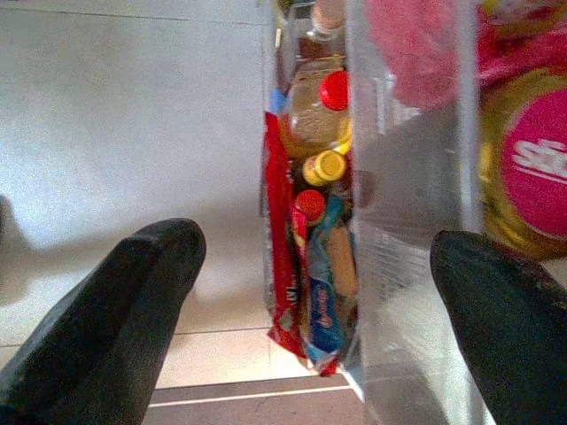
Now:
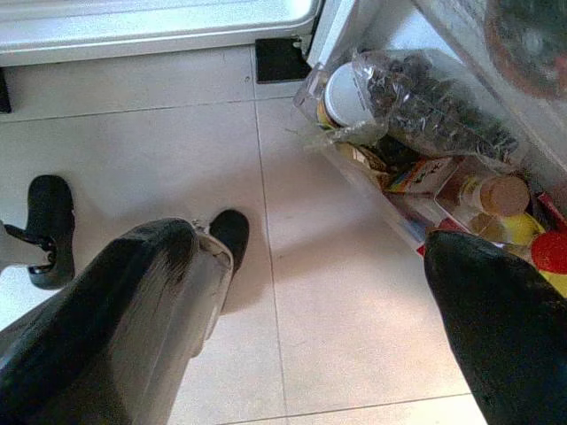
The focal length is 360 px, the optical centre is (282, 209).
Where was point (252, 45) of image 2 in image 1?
out of view
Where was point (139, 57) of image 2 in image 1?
out of view
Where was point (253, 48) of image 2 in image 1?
out of view
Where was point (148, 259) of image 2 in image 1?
on the gripper
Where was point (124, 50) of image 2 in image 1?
out of view
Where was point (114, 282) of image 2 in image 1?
on the gripper
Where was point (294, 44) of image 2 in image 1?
out of view
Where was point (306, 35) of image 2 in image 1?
out of view
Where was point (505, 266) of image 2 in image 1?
on the gripper
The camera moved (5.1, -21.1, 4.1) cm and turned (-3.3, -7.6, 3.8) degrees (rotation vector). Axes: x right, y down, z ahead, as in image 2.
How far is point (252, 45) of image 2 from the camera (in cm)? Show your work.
In image 1: out of view, so can't triangulate
Depth ≈ 63.0 cm
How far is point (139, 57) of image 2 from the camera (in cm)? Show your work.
In image 1: out of view, so can't triangulate
Depth ≈ 62.4 cm
